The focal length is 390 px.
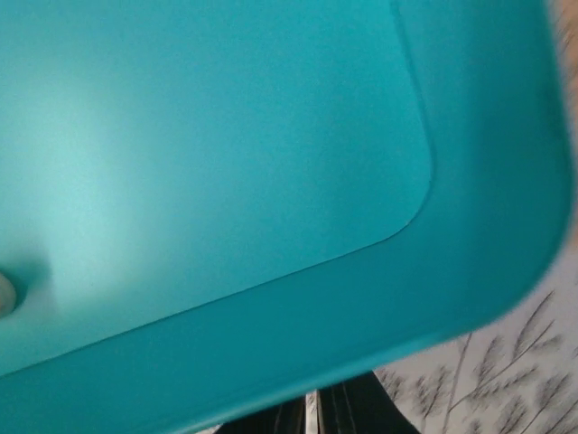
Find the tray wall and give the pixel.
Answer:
(306, 326)

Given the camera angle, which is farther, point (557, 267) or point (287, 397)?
point (557, 267)

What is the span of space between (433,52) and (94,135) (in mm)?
101

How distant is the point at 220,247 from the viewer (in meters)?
0.122

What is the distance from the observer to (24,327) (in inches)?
4.98

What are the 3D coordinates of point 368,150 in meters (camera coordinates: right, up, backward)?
(0.025, 0.020, -0.118)

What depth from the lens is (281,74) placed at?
115mm

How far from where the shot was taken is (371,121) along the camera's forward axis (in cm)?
11.7

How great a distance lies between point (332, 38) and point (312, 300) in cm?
7.6

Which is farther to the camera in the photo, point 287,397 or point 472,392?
point 472,392

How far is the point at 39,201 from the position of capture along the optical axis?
12.0 centimetres

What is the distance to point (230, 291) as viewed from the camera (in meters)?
0.123

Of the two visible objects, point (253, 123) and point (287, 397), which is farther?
point (253, 123)

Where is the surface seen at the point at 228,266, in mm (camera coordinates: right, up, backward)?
(-19, -15, -122)

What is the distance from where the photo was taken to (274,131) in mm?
117

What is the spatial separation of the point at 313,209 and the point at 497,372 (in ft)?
0.268

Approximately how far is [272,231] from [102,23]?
7.6 cm

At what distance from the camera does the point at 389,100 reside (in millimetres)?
116
